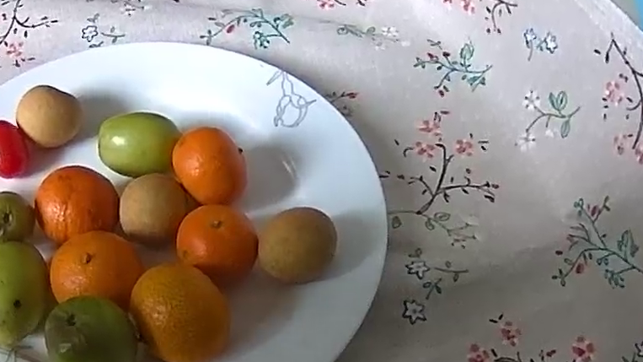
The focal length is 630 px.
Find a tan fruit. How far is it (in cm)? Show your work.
Location: (298, 242)
Edge pixels: (259, 245), (336, 245)
Size in pixels = 336 - 259 = 77 px
Real size ≈ 2.8 cm
Distance = focal length · real size / size in pixels = 630 · 2.8 / 77 = 22.9 cm
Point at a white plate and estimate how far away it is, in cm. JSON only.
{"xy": [303, 155], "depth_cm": 27.3}
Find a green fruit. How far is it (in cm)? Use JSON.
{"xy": [140, 139], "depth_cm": 24.4}
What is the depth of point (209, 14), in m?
0.33
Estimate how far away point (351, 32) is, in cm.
33.4
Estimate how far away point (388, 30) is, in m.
0.34
